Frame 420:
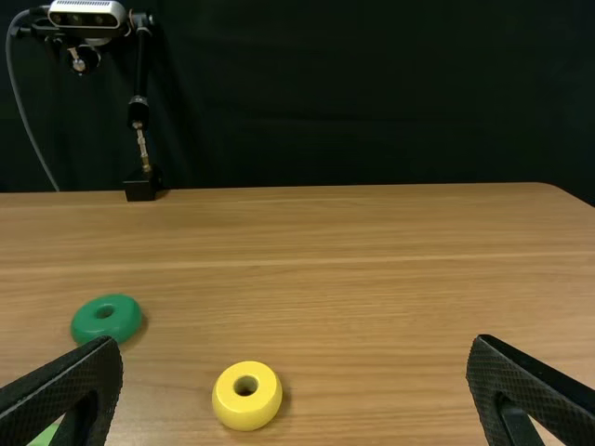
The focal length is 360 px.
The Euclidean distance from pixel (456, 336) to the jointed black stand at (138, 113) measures 0.545 m.
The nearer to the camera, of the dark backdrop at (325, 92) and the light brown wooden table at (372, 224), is the light brown wooden table.
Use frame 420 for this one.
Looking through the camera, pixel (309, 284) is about 0.389 m away.
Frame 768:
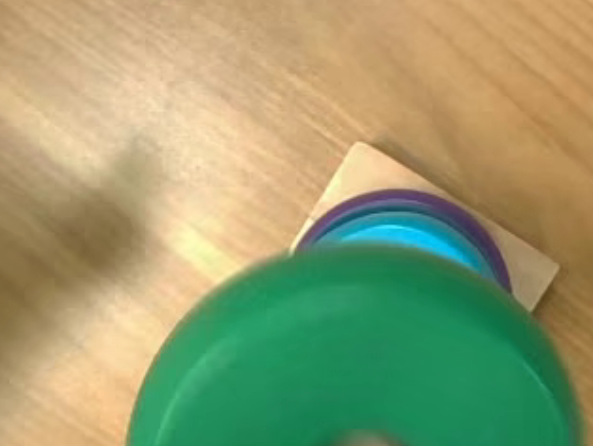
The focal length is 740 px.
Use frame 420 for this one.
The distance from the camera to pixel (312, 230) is 0.492 m.
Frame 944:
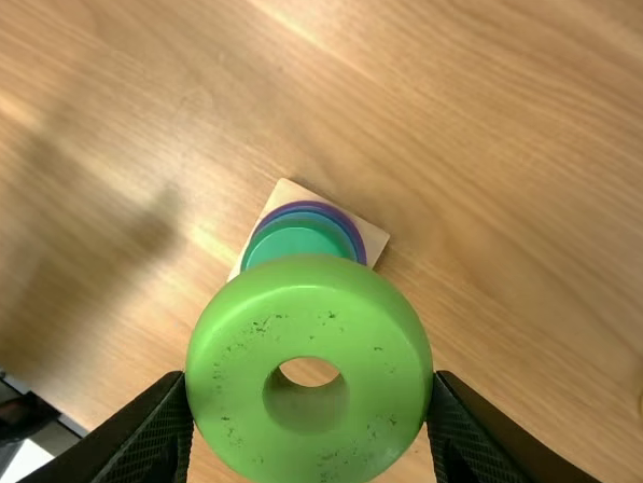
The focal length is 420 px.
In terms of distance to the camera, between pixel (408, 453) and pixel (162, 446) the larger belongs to pixel (408, 453).
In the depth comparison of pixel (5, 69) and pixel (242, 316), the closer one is pixel (242, 316).
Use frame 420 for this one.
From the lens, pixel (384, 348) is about 0.309 m away.
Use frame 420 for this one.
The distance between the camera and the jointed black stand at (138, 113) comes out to 0.576 m.
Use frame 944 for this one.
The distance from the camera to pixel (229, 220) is 0.304 m.
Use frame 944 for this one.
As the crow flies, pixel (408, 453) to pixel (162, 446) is 0.281 m.
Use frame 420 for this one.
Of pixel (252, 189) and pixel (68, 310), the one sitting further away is pixel (252, 189).
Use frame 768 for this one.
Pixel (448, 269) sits 0.089 m from the camera.
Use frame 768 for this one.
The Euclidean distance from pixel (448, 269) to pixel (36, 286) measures 0.244 m.
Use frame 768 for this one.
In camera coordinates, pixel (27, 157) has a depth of 0.299 m.
